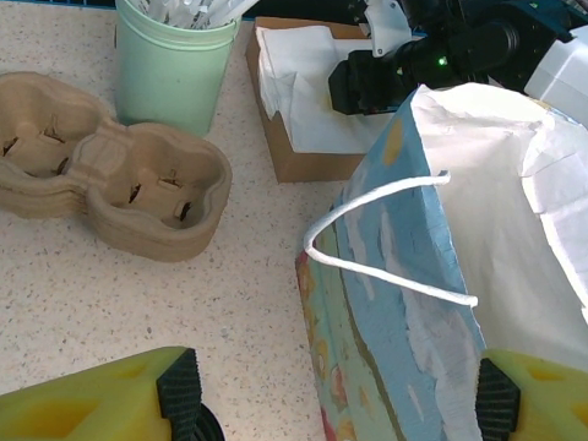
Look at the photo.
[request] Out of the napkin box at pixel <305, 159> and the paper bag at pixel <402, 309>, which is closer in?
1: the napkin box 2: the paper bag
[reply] 2
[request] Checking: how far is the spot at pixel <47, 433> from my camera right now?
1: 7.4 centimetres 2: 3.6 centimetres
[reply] 1
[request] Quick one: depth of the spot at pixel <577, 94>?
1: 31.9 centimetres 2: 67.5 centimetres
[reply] 1
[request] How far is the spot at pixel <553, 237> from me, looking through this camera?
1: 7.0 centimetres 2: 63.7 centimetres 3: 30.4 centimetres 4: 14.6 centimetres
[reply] 3
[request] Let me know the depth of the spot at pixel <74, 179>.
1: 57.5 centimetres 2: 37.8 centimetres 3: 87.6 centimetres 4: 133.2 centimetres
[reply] 2
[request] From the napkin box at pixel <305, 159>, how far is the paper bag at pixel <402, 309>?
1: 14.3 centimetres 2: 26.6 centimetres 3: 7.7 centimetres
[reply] 2
